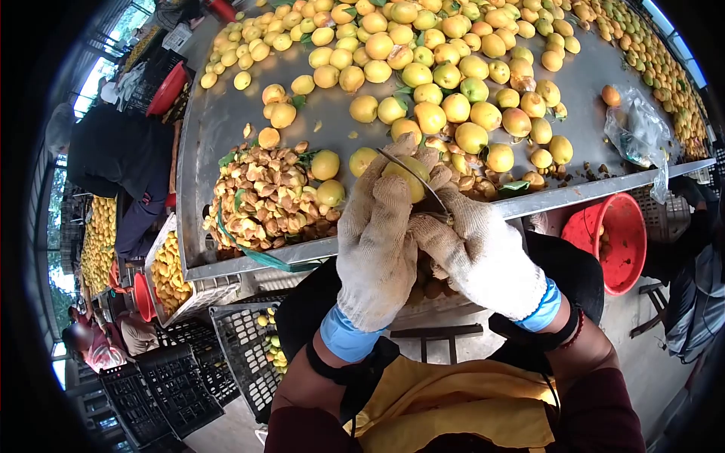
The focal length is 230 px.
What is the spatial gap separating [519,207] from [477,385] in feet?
0.874

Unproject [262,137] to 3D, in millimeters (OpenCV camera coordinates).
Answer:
(-236, -184, 385)

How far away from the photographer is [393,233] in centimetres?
16.7

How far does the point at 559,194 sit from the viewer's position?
10.40 inches

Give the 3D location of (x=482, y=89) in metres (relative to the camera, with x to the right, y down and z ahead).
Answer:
(0.162, -0.232, 0.302)

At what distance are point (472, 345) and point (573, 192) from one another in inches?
26.12

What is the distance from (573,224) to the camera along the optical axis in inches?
23.69

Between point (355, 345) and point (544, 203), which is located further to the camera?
point (544, 203)

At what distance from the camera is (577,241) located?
1.803 ft

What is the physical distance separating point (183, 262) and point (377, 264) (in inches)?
20.37

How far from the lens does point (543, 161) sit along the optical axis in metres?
0.295

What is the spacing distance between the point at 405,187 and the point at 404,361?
0.355 meters

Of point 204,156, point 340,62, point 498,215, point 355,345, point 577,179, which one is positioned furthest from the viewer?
point 204,156

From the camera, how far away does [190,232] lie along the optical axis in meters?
0.431

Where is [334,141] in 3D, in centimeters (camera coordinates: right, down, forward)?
(-9.0, -16.8, 40.5)

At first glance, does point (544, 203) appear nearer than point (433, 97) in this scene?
Yes

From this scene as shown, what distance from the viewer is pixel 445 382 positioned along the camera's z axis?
0.303 m

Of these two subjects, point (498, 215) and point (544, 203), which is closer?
point (498, 215)

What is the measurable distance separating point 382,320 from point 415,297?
0.433 meters

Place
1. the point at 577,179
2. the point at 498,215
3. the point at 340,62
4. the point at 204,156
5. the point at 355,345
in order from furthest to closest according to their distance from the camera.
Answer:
the point at 204,156, the point at 340,62, the point at 577,179, the point at 355,345, the point at 498,215

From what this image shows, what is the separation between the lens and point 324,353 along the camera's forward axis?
0.713ft

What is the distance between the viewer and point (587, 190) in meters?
0.255

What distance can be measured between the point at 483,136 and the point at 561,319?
0.878 feet
